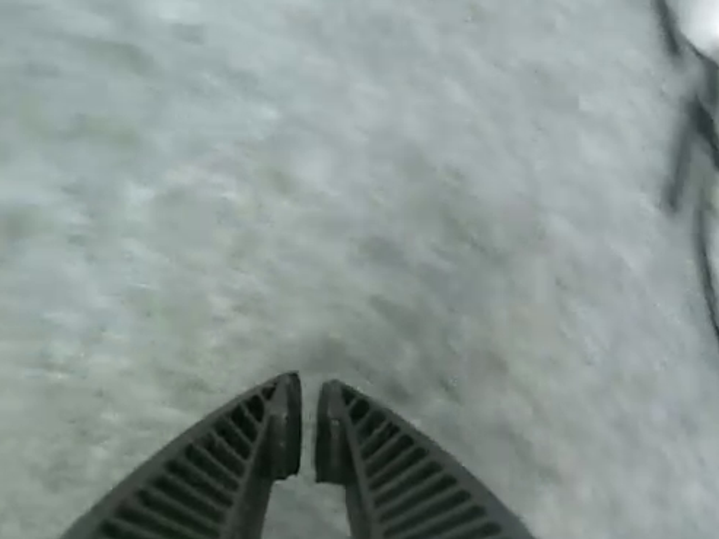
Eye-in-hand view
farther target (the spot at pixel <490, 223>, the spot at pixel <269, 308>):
the spot at pixel <490, 223>
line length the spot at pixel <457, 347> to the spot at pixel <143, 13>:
4.6 inches
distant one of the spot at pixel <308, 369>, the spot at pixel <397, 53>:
the spot at pixel <397, 53>
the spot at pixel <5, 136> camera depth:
5.8 inches
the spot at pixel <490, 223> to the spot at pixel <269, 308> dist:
2.8 inches
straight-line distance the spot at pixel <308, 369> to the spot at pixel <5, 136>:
3.4 inches
